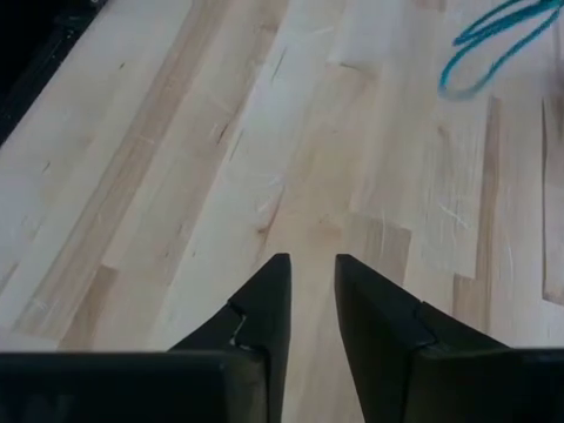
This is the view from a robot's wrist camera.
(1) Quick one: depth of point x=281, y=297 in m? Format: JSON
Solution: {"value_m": 0.079}
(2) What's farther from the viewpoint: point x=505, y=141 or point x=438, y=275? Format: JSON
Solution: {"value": "point x=505, y=141"}
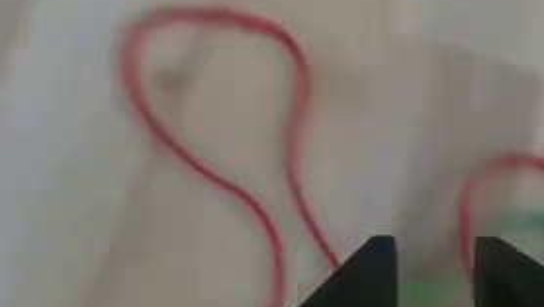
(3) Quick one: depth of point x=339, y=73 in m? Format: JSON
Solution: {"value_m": 0.165}
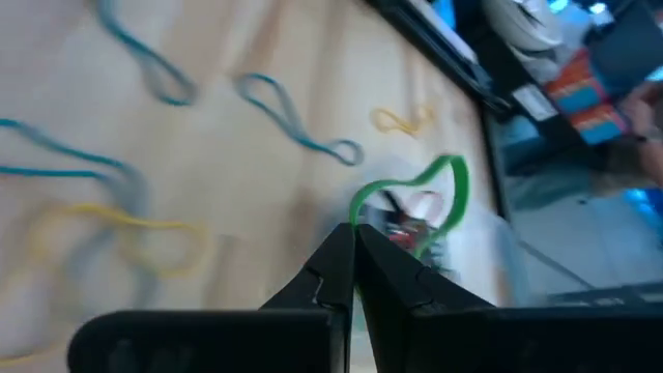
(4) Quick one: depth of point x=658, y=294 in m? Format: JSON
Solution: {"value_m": 2.577}
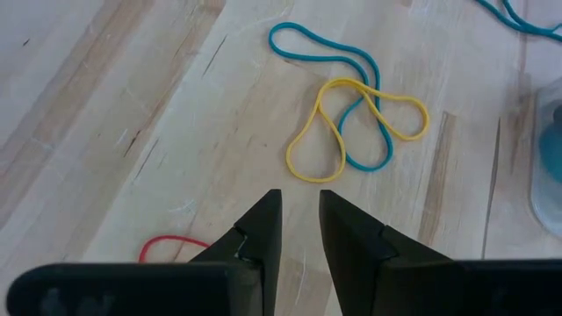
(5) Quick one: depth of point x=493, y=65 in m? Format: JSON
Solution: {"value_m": 0.226}
